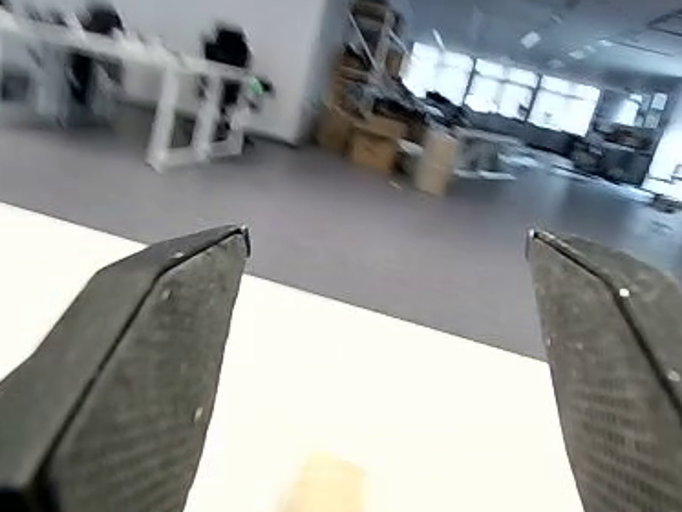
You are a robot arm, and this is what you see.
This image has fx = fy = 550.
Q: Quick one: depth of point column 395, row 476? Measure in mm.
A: Around 297 mm
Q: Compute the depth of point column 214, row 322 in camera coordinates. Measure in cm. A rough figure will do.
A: Around 9 cm
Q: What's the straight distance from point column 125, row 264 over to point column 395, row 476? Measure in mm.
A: Around 255 mm
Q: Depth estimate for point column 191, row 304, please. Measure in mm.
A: Around 80 mm
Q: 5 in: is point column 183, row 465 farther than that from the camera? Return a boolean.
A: False
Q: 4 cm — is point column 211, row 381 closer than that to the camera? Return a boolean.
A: False
